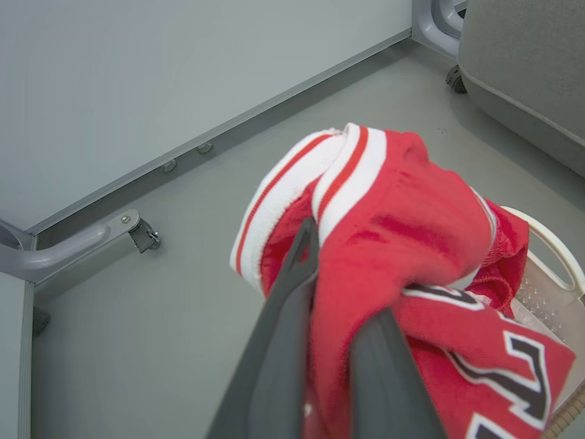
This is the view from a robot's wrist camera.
Operator: Report the depth value at the red jersey at <403, 231>. Report lengths in millimeters. Number only.
Robot: 91
Operator: Quick one: depth of the surface at <247, 110> in millimeters? Number only.
Robot: 620
Operator: Of the surface at <393, 155> and the surface at <453, 30>, which has the smaller depth?
Robot: surface at <393, 155>
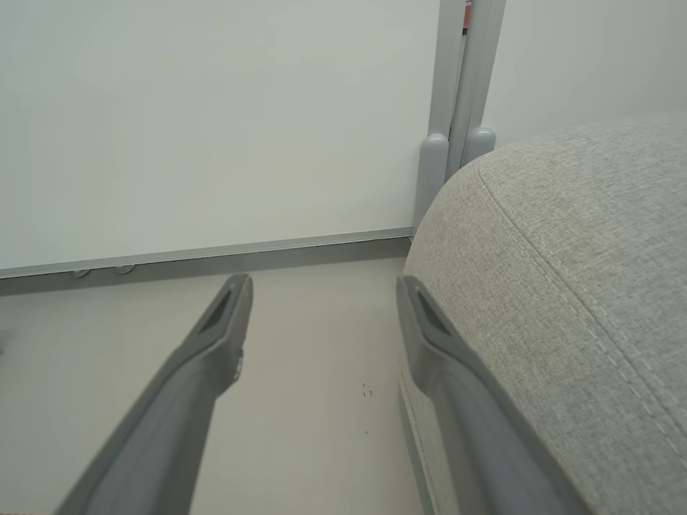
Operator: Report the depth value at the floor at <281, 432>. Report lengths in millimeters. Number only.
Robot: 435
Operator: Quick one: depth of the seat at <614, 286> in millimeters? Number only.
Robot: 158
Operator: Of the surface at <296, 460> and the surface at <612, 392>, which has the smaller depth?
Robot: surface at <612, 392>
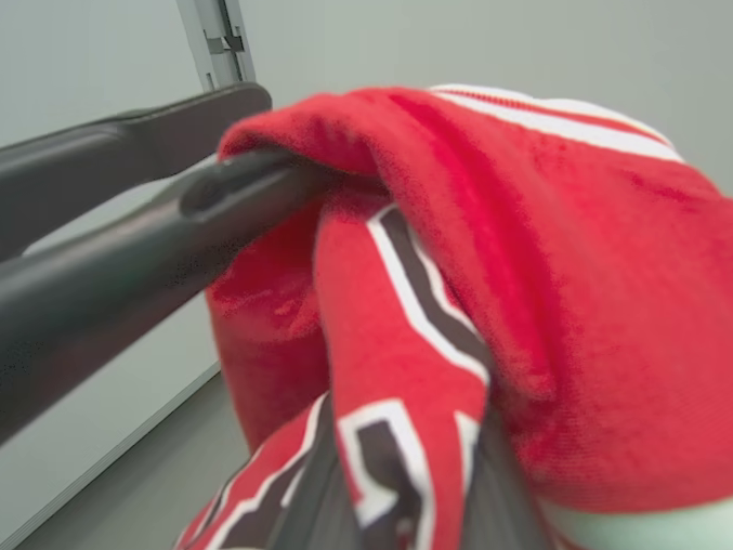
Operator: Report the depth value at the surface at <541, 31>. Report lengths in millimeters. Number only.
Robot: 537
Operator: Quick one: depth of the surface at <184, 223> in millimeters? Number only.
Robot: 94
Operator: Of the surface at <339, 495> and the surface at <383, 28>, which has the smaller depth?
Robot: surface at <339, 495>
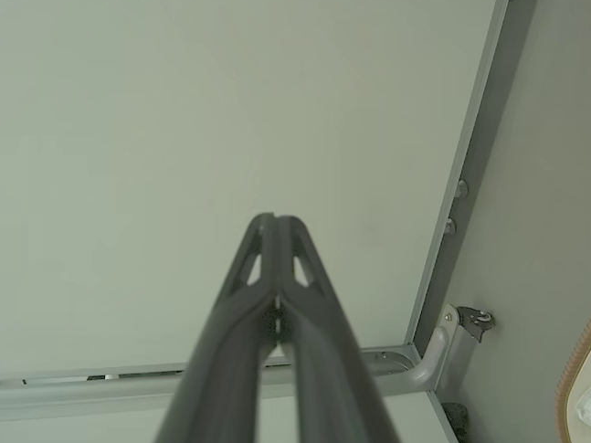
Operator: Report the depth value at the surface at <195, 300>. Report lengths in millimeters. Number only.
Robot: 876
Operator: Quick one: depth of the surface at <371, 253> in millimeters? Number only.
Robot: 881
Operator: Of the surface at <187, 112> and the surface at <24, 333>, which has the smaller depth?
Robot: surface at <187, 112>
